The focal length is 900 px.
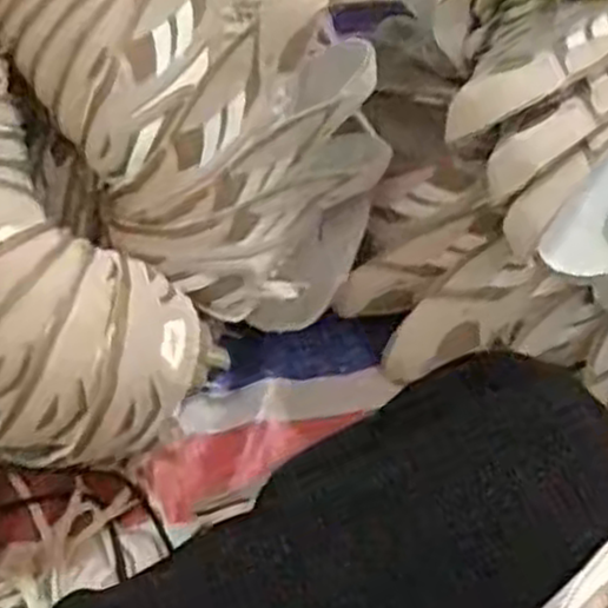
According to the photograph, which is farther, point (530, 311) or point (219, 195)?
point (530, 311)

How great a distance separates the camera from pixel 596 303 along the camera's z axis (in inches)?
28.82

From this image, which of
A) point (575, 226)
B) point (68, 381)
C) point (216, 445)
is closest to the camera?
point (68, 381)

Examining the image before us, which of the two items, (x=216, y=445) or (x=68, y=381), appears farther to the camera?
(x=216, y=445)

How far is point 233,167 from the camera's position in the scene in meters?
0.684

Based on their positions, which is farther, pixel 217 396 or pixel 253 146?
pixel 217 396

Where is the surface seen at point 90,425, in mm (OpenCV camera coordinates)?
(-152, 86, 642)

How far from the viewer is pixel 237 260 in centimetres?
72.0

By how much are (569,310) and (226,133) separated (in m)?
0.314

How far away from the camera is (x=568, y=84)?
2.208ft

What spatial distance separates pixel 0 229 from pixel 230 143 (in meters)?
0.180

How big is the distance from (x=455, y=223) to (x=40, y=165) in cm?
36.0

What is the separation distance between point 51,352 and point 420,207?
353 mm

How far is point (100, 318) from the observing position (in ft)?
2.131

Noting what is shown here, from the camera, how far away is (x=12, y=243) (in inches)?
24.63

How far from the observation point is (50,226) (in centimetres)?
67.5

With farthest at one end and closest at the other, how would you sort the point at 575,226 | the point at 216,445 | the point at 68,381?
the point at 216,445
the point at 575,226
the point at 68,381

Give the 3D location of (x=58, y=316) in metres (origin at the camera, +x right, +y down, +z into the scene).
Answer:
(-0.173, 0.008, 0.631)

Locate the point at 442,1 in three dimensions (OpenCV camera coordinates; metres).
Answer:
(0.105, -0.229, 0.673)

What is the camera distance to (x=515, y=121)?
0.676 metres

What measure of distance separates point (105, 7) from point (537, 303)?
42.4 centimetres

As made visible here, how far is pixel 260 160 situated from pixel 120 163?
4.59 inches

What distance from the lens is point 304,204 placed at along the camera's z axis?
73.0 centimetres
